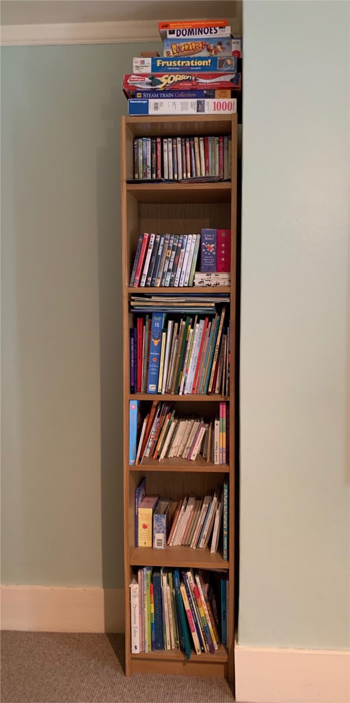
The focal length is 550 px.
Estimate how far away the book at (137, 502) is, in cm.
213.0
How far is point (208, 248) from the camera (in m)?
1.961
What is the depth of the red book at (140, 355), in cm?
201.8
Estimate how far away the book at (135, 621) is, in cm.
204.5
